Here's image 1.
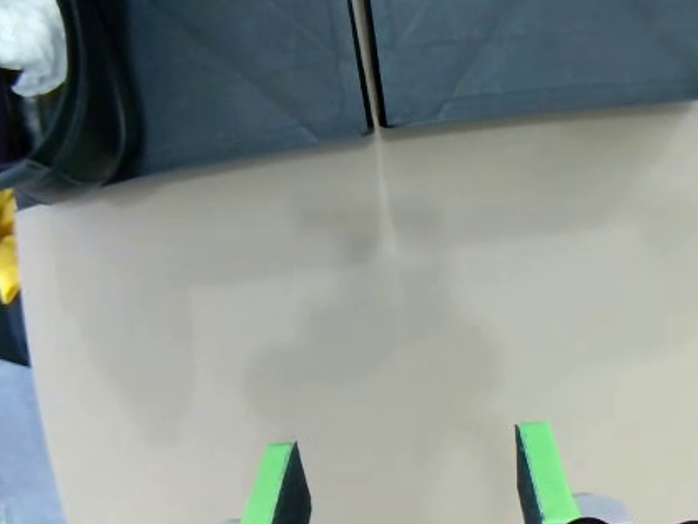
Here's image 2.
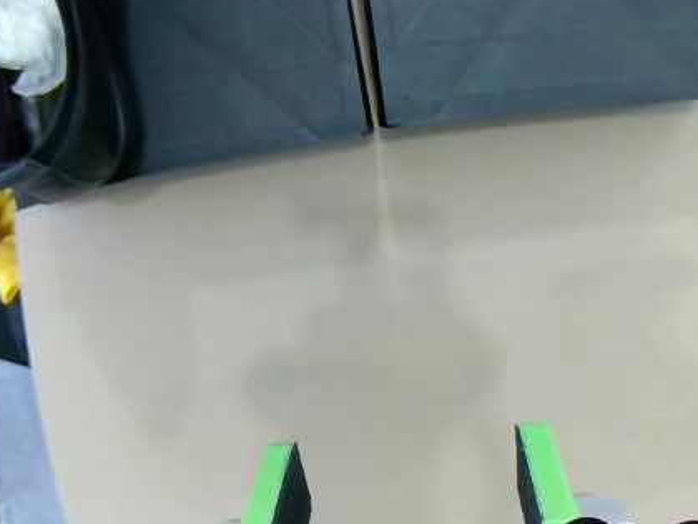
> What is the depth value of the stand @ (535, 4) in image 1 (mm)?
291
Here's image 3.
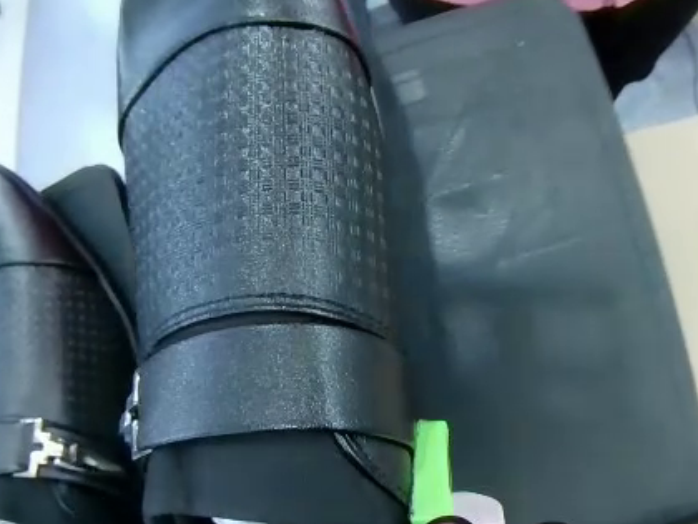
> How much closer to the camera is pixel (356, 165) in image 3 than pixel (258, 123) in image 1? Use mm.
167
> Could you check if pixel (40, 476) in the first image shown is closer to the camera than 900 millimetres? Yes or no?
No.
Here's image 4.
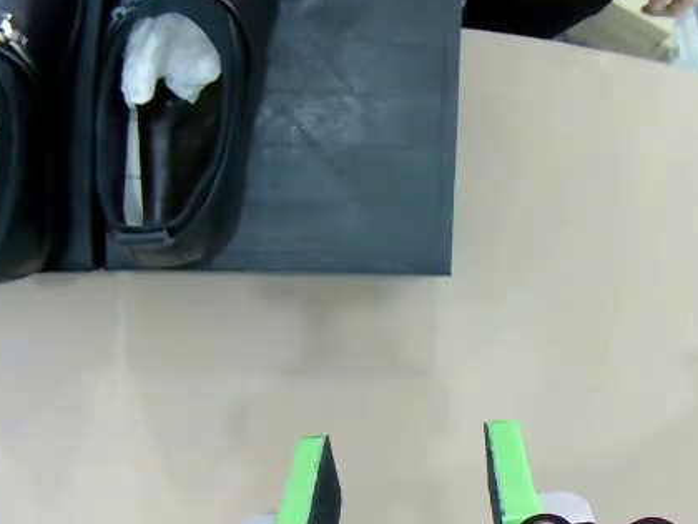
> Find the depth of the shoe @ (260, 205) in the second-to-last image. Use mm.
130
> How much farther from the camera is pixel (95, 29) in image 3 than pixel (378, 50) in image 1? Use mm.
1436
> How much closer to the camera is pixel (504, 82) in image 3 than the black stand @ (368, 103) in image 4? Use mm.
111
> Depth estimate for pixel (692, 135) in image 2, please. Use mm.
354
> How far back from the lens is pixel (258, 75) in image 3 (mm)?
139
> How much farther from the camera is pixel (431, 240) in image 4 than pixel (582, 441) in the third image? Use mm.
123
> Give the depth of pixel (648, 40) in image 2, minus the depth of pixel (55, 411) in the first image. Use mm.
-96
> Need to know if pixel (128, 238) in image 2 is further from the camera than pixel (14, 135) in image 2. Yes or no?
Yes.
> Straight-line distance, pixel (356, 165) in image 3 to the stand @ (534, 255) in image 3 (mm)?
126
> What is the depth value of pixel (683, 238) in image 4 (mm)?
445
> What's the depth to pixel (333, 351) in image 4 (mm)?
414
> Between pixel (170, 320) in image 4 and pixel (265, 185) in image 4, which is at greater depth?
pixel (170, 320) in image 4
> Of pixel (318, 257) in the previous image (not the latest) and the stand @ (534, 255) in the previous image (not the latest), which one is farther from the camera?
stand @ (534, 255) in the previous image (not the latest)
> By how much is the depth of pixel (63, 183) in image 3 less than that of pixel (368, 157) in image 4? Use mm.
71
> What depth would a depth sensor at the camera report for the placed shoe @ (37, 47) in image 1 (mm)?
252
